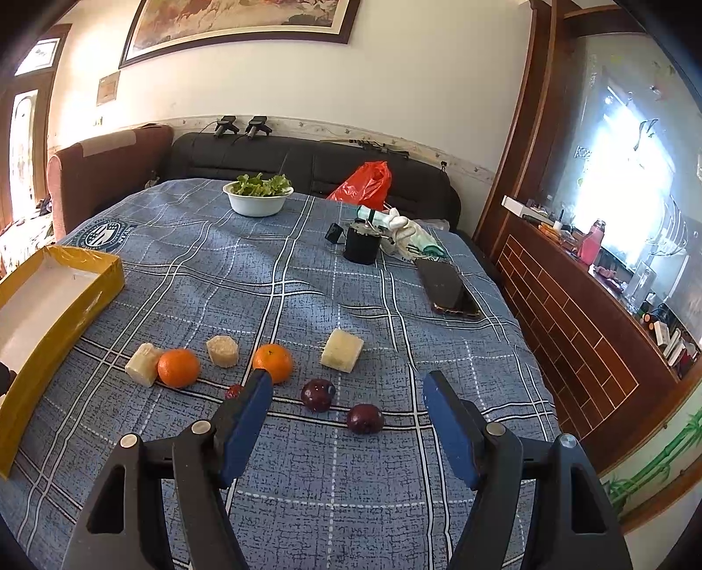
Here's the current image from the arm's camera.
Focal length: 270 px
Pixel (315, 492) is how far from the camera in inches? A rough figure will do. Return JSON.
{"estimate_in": 6}

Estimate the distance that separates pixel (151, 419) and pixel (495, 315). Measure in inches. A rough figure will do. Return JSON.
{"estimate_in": 17}

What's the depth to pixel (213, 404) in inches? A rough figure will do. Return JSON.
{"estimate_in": 8}

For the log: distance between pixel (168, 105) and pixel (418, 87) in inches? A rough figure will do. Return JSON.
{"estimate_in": 69}

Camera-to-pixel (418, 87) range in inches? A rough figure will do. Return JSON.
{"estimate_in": 49}

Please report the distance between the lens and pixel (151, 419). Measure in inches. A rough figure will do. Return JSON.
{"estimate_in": 6}

